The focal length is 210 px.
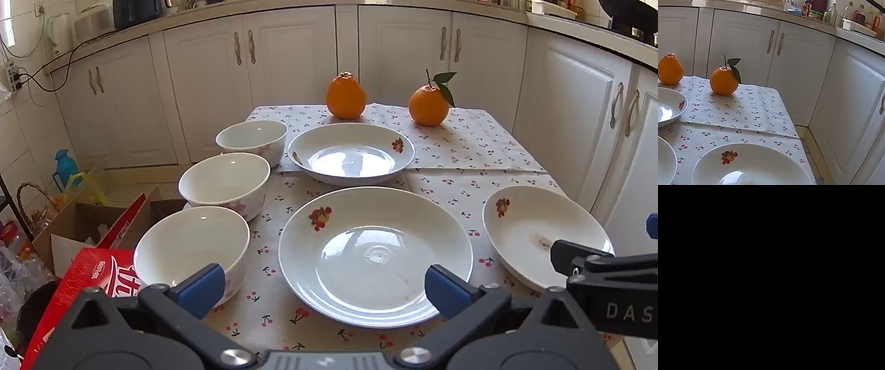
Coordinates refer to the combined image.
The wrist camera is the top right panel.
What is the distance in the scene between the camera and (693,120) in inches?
17.08

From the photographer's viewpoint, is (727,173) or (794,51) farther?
(794,51)

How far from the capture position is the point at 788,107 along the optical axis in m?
1.449

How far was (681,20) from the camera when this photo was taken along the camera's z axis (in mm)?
1101

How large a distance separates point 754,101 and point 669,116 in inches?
10.01

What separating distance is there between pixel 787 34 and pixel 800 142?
2.972ft

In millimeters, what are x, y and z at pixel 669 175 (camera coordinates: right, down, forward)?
(-138, 110, 244)

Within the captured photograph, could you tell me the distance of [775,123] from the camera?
0.521m

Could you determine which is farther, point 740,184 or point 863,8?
point 863,8

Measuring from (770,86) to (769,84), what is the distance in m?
0.018

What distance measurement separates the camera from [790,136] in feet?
1.568

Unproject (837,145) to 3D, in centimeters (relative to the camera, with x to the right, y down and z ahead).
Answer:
(38.0, 27.2, 110.9)

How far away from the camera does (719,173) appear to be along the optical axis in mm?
297

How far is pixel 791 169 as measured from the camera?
328 mm

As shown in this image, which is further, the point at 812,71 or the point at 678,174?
the point at 812,71

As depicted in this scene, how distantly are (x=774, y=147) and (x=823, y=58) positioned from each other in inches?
40.84

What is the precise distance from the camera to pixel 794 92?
4.608 feet
